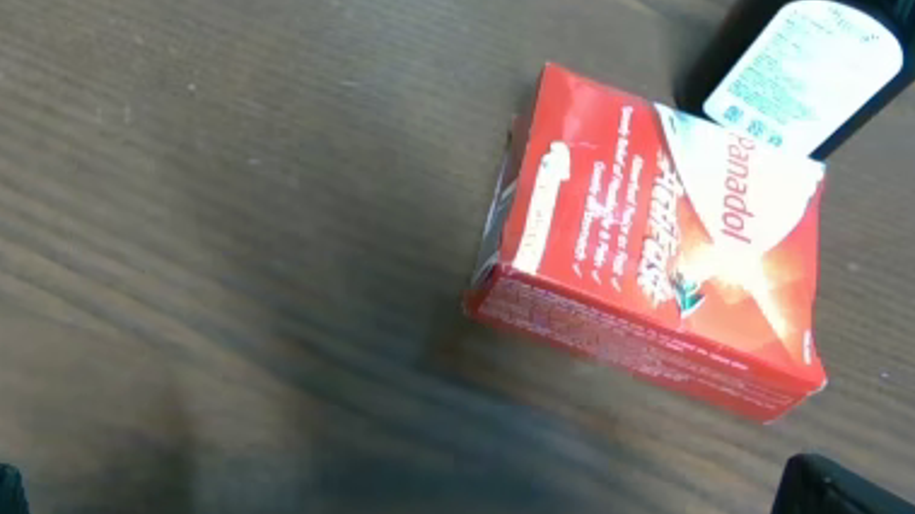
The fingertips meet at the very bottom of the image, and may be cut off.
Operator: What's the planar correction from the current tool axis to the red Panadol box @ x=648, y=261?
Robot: 6.7 centimetres right, 2.2 centimetres down.
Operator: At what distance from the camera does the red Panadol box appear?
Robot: 19.4 centimetres.
